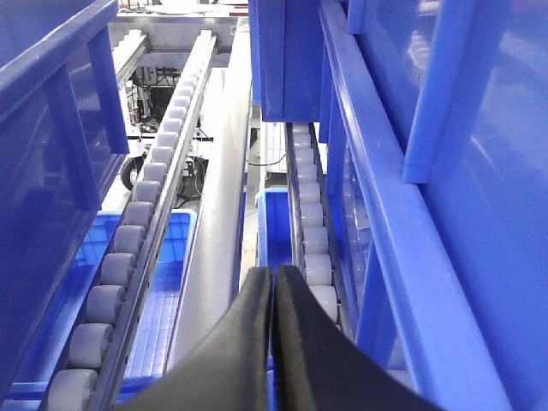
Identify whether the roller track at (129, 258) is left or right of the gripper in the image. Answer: Pretty sure it's left.
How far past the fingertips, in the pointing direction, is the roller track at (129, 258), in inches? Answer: 8.6 in or so.
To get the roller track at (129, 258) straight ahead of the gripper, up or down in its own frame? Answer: You'd move down.
